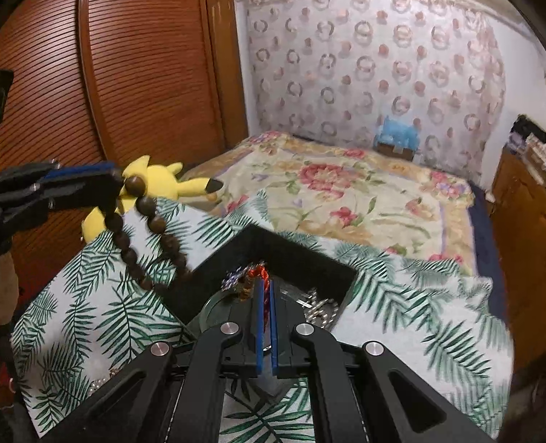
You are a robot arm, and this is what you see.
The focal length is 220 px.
Of the leaf-print cloth at [98, 311] and the flowered bed cover at [339, 192], which lies nearer to the camera? leaf-print cloth
Depth reading at the yellow plush toy at [158, 181] in centimeters? Number only. 66
From where this photo was taken, how far away is the patterned curtain at [376, 58] in centimeters? Number only. 127
What's the z-distance of the black box at [297, 253] from the camera in centimeters? Number only. 22
